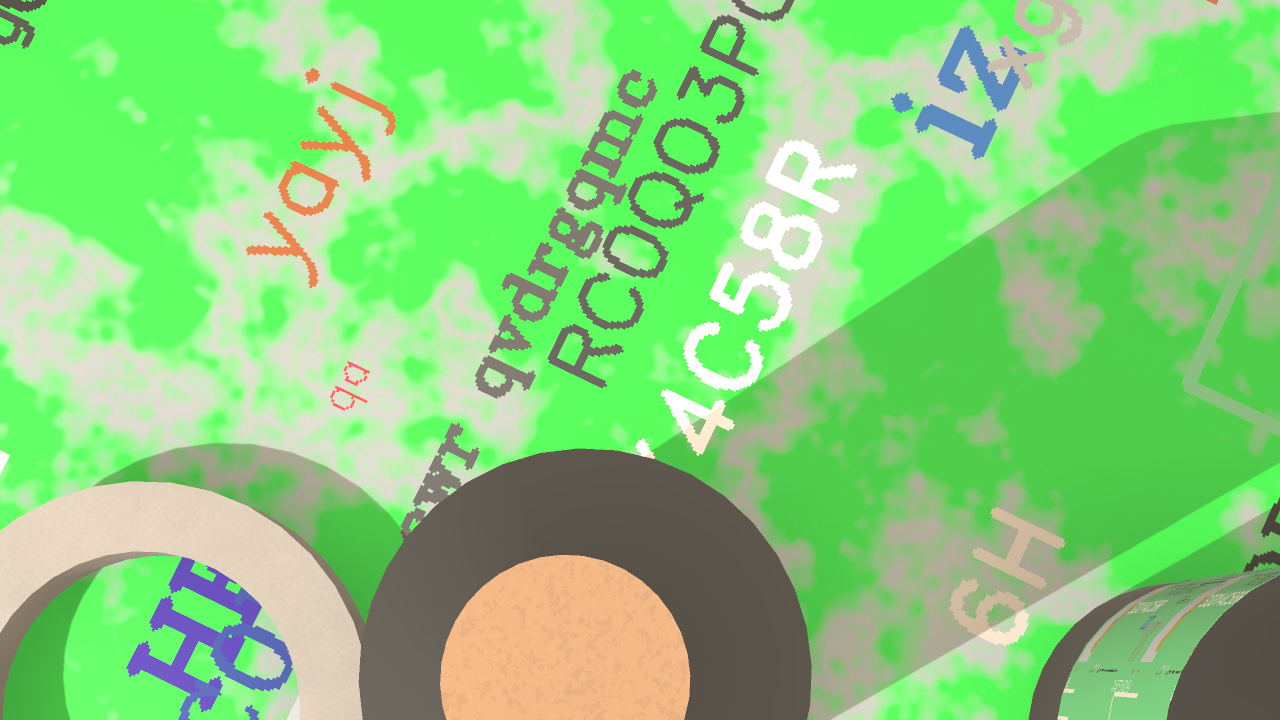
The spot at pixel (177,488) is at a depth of 566 millimetres.
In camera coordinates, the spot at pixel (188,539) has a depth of 565 millimetres.
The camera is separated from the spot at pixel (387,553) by 588 millimetres.
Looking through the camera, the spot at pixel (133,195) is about 599 millimetres away.
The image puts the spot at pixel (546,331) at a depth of 595 millimetres.
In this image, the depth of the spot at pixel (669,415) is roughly 593 millimetres.
